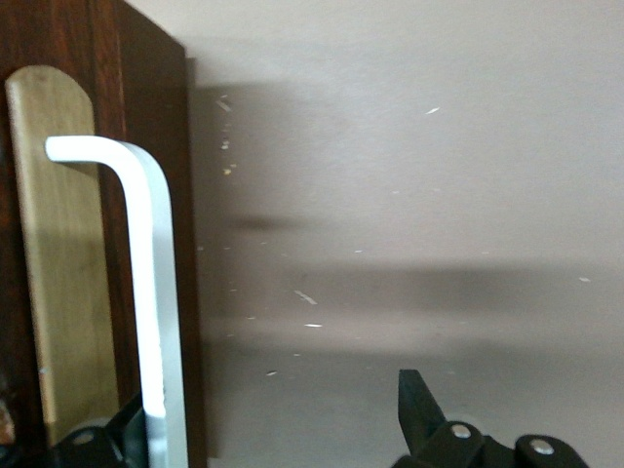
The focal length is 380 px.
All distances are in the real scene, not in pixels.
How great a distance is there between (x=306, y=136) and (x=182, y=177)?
88 mm

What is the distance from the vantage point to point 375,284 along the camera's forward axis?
10.30 inches

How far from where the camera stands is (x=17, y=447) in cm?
9.4

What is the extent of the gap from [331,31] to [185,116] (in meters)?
0.114

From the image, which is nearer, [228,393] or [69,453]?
[69,453]

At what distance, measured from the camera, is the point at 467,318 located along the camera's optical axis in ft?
0.837

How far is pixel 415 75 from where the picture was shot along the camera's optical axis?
240 mm

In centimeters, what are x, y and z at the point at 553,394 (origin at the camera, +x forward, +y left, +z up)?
(25.3, -16.1, -10.5)

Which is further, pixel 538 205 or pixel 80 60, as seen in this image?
pixel 538 205

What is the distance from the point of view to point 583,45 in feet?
0.733

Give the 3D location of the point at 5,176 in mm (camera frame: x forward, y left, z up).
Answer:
(118, 97, 19)

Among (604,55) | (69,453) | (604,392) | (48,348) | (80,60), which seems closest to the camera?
(69,453)

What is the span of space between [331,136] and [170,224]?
16.0 cm

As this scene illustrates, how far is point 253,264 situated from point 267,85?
12.4 cm

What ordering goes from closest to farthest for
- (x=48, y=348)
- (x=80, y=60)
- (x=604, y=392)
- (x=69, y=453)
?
(x=69, y=453) → (x=48, y=348) → (x=80, y=60) → (x=604, y=392)

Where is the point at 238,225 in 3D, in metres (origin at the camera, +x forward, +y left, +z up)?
(0.271, 0.055, 0.009)

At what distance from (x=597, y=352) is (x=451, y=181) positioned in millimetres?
147

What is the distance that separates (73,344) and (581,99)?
0.292 meters

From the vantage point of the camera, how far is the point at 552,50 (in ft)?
0.742

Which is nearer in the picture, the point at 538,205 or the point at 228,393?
the point at 538,205

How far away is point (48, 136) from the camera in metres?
0.126

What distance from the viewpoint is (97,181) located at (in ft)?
0.476

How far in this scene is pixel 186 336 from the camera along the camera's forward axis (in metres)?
0.257
